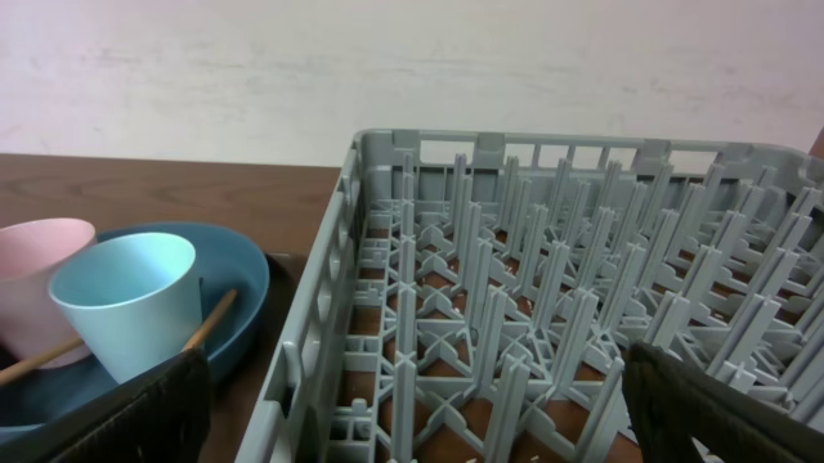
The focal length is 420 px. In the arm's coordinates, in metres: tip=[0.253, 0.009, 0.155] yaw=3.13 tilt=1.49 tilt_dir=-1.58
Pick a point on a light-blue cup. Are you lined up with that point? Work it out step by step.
Light-blue cup: pixel (124, 290)
Going straight down, the gripper lands: below the picture
Error right in the picture ≈ -0.193 m
Error up in the picture ≈ 0.159 m
Picture right, in the arm's axes = (cos(yaw), sin(yaw)) = (cos(3.13), sin(3.13)) = (-1.000, 0.012)
Picture up, in the arm's axes = (-sin(yaw), cos(yaw)) = (-0.012, -1.000)
Move = error right × picture right + error up × picture up = -0.193 × (-1.000, 0.012) + 0.159 × (-0.012, -1.000) = (0.191, -0.161) m
New position = tip + move = (0.253, 0.009) + (0.191, -0.161) = (0.444, -0.152) m
Length of the move = √(0.191² + (-0.161)²) = 0.250 m
Lined up (within 0.02 m)? 0.250 ≥ 0.02, so no
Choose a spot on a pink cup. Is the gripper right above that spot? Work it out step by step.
Pink cup: pixel (41, 243)
Going straight down, the gripper lands: below the picture
Error right in the picture ≈ -0.260 m
Error up in the picture ≈ 0.183 m
Picture right, in the arm's axes = (cos(yaw), sin(yaw)) = (cos(3.13), sin(3.13)) = (-1.000, 0.012)
Picture up, in the arm's axes = (-sin(yaw), cos(yaw)) = (-0.012, -1.000)
Move = error right × picture right + error up × picture up = -0.260 × (-1.000, 0.012) + 0.183 × (-0.012, -1.000) = (0.258, -0.186) m
New position = tip + move = (0.253, 0.009) + (0.258, -0.186) = (0.511, -0.177) m
Length of the move = √(0.258² + (-0.186)²) = 0.318 m
Lined up (within 0.02 m)? 0.318 ≥ 0.02, so no
